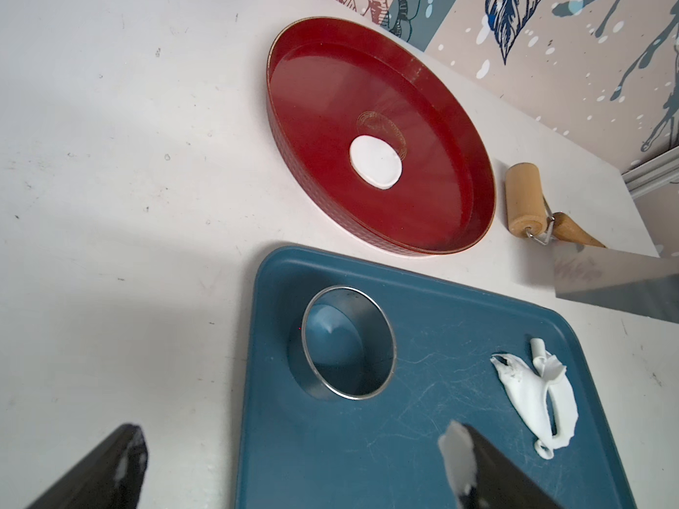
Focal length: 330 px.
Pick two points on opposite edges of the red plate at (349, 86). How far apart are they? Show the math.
True size: about 29.5 cm
Opposite edges: (275, 39), (477, 241)
Apparent size = sqrt((477 - 275)^2 + (241 - 39)^2) = 286 px
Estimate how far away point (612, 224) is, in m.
0.571
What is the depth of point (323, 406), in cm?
22.9
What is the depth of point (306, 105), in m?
0.353
